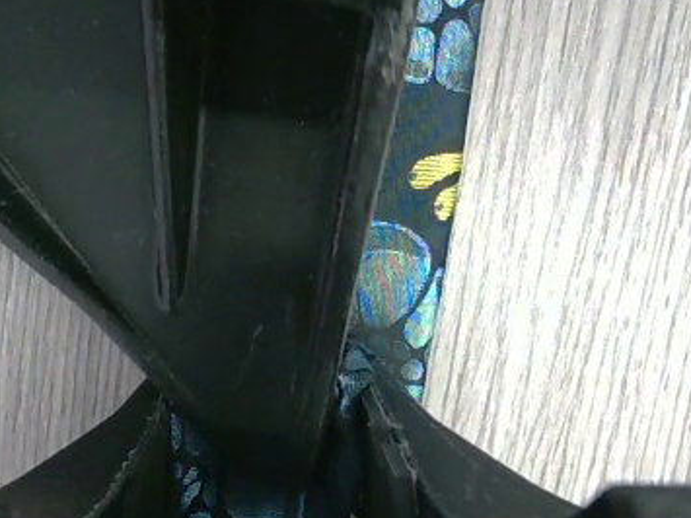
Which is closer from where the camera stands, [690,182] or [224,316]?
[224,316]

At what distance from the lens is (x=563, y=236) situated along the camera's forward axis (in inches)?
6.01

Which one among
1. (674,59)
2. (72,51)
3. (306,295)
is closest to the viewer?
(72,51)

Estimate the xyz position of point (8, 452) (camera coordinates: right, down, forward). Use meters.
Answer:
(-0.071, 0.041, 0.155)

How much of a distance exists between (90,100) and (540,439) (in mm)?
114

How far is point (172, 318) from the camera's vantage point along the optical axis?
104 millimetres

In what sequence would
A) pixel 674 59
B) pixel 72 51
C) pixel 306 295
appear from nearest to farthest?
pixel 72 51 → pixel 306 295 → pixel 674 59

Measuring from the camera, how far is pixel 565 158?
0.15 metres

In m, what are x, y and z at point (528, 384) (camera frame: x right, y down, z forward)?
(0.036, 0.025, 0.156)

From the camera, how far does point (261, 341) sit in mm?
105

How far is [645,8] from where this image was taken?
0.487ft

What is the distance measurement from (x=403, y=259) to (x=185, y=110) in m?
0.07

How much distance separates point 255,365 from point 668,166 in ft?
0.30

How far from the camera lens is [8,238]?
9.4 cm

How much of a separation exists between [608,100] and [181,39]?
0.10 m

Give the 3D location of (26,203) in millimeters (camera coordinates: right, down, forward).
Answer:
(-40, -7, 93)

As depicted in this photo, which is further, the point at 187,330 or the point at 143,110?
the point at 187,330

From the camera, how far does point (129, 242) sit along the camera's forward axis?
0.318 ft

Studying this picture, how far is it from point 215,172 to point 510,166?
0.259ft

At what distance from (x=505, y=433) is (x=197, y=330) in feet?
0.26

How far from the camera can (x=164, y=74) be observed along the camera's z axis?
0.244 ft

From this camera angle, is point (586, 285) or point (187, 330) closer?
point (187, 330)

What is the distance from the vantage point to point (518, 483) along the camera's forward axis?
8.6 centimetres
